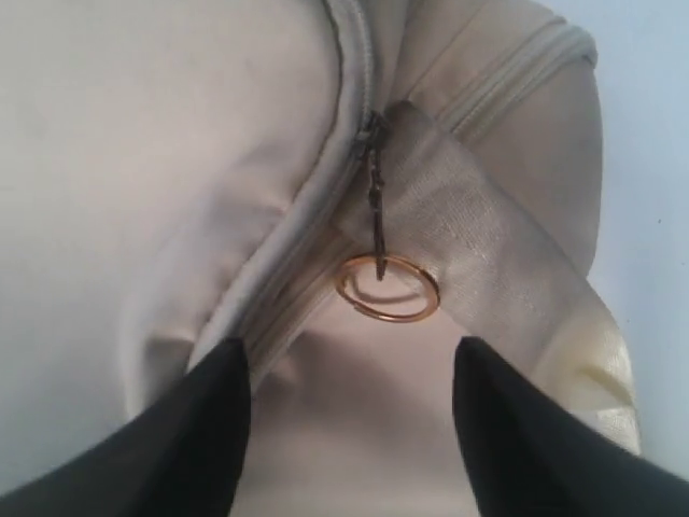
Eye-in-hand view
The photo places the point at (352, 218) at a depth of 14cm.
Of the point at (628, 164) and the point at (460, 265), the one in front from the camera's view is the point at (460, 265).
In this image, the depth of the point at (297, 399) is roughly 15cm.
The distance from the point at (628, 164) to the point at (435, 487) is 18cm.
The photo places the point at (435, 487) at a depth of 17cm.
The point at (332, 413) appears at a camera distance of 16cm.
